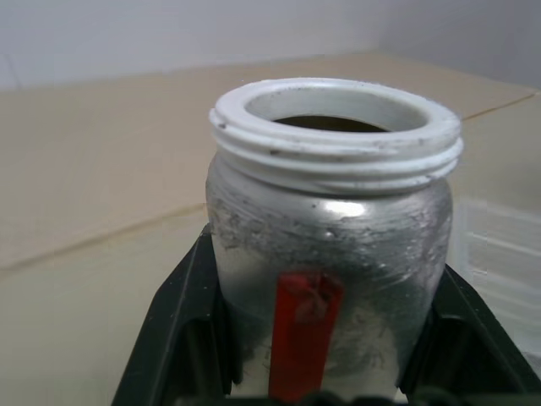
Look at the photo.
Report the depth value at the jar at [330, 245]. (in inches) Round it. 2 in
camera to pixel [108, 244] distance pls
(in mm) 211 mm
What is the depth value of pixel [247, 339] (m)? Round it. 0.06 m
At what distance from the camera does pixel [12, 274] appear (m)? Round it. 0.19 m
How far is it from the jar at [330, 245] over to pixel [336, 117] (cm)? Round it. 3 cm
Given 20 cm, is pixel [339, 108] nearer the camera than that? yes
